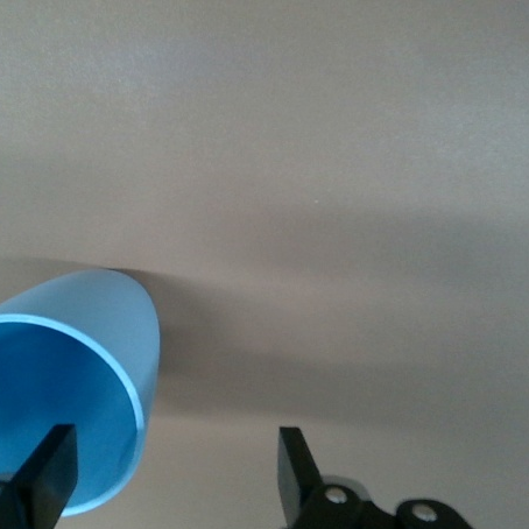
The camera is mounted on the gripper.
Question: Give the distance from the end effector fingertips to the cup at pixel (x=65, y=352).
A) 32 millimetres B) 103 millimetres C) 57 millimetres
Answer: B) 103 millimetres

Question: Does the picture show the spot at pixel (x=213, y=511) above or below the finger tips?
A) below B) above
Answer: A) below

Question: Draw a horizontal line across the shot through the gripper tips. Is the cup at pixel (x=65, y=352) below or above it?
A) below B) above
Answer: B) above

